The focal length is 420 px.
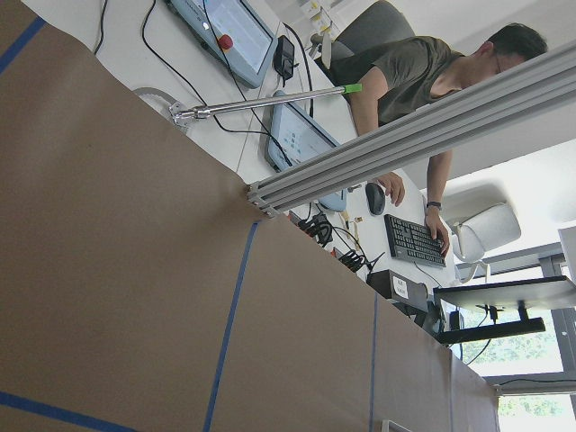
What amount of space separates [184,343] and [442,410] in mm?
810

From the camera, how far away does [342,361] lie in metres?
0.789

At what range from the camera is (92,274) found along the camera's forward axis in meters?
0.468

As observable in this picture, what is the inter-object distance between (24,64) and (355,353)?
0.716 meters

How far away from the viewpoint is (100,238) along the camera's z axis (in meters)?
0.487

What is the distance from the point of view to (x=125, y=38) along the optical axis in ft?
2.414

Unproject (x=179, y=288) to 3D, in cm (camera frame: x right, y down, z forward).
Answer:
(-14.4, 9.3, 55.3)

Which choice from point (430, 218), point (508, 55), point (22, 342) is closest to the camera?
point (22, 342)

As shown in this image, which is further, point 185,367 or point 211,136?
point 211,136

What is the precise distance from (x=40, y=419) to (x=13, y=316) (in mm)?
100

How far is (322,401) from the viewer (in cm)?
71.3

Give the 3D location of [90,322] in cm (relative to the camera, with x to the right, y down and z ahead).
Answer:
(-21.4, 11.3, 45.1)

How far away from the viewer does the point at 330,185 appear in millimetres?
640

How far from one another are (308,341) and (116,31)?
2.078 ft

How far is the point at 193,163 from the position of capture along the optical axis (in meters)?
0.634

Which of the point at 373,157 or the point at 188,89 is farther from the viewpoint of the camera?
the point at 188,89

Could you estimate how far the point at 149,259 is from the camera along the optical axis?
20.87 inches

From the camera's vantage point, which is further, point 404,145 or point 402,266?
point 402,266

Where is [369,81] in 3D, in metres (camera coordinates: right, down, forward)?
(0.270, -0.457, 1.398)

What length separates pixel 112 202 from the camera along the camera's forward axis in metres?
0.512

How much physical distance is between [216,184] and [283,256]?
17.7 cm

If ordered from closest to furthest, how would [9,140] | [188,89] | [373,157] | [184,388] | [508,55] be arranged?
[9,140] → [184,388] → [373,157] → [188,89] → [508,55]

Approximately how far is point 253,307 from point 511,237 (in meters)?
2.378
